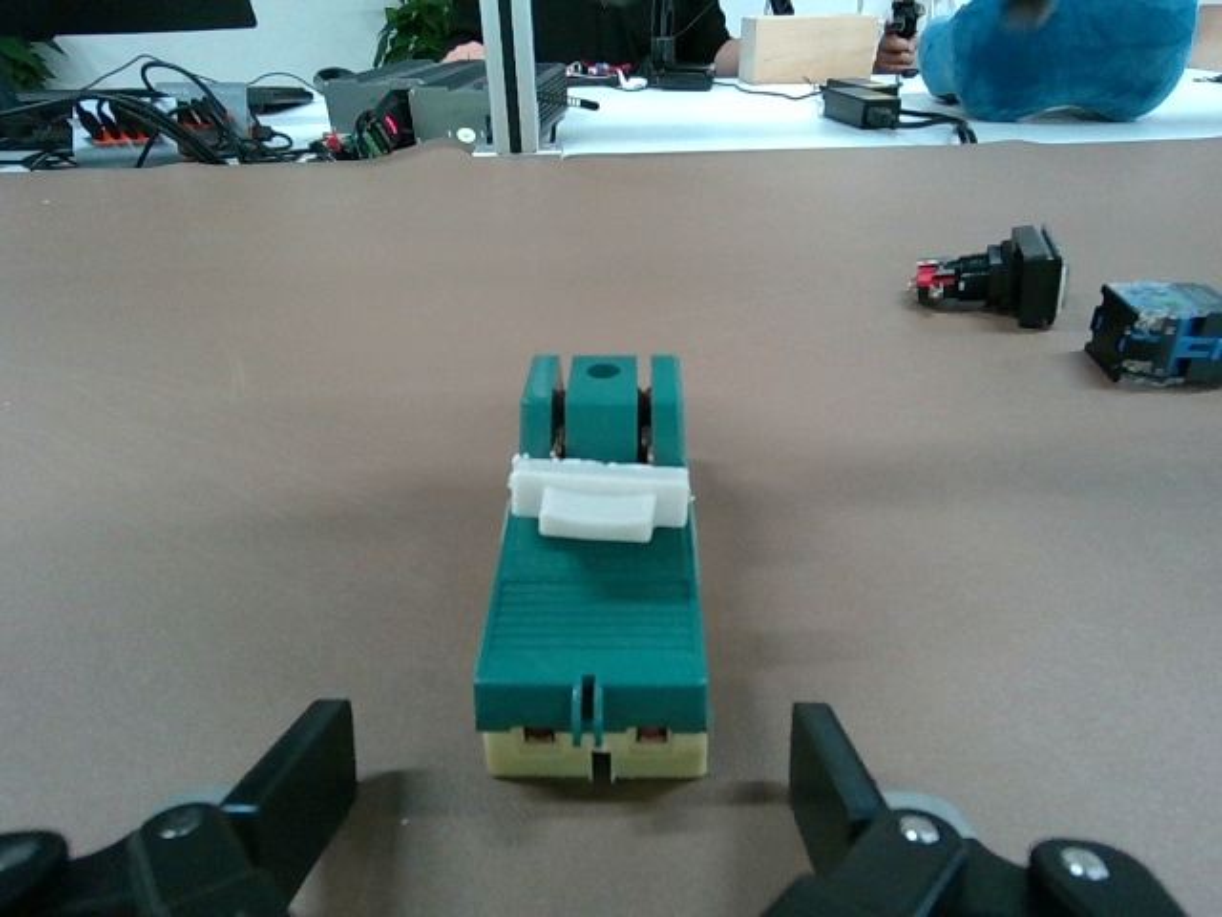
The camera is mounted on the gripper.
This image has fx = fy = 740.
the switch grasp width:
0.042 m
